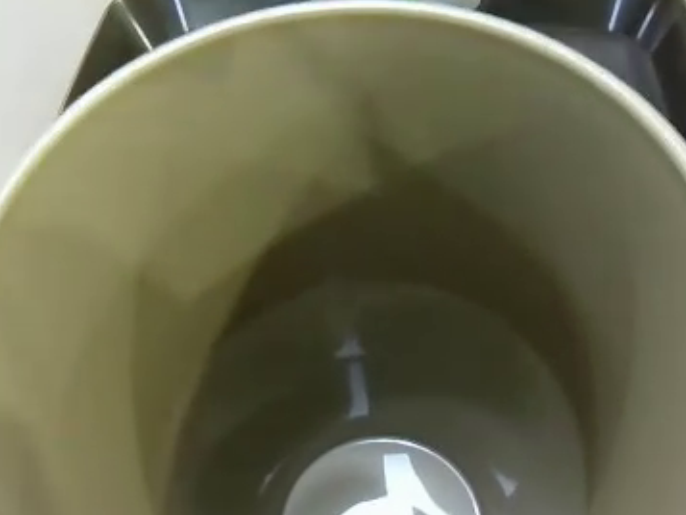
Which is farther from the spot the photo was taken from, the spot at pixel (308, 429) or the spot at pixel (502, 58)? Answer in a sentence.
It's the spot at pixel (308, 429).
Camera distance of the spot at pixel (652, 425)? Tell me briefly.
3.7 inches or so.
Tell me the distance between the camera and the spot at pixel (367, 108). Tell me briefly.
4.5 inches from the camera.
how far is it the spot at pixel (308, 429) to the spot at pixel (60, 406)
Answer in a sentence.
I'd say 2.8 inches.
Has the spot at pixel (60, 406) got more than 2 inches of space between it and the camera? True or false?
True.
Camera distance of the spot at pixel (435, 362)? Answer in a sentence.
I'd say 5.9 inches.
